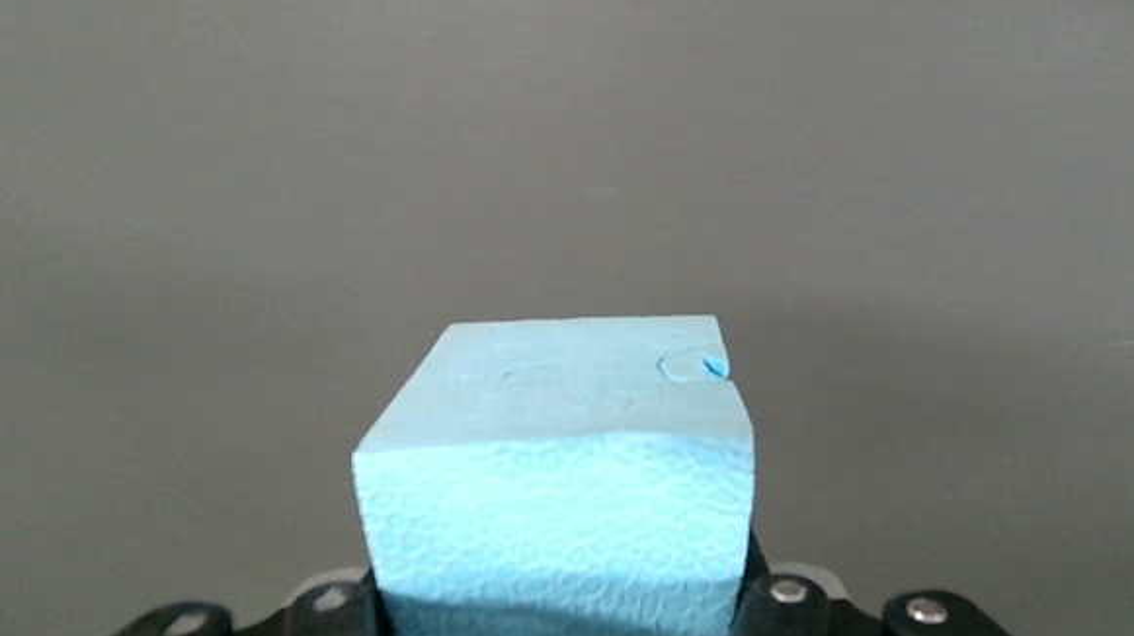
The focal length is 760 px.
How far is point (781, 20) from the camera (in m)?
0.505
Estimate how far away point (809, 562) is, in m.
0.595
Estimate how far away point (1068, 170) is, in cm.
51.8
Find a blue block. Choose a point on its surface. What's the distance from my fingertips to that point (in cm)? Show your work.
Where the fingertips would meet: at (583, 559), depth ≈ 16.4 cm
Blue block: at (557, 475), depth ≈ 11.2 cm
Ahead = object depth − fingertip depth = 11.2 − 16.4 = -5.2 cm
Right of the fingertips ≈ -0.1 cm
Down from the fingertips ≈ -3.2 cm
Distance = √(ahead² + right² + down²) = √((-5.2)² + (-0.1)² + (-3.2)²) = 6.1 cm
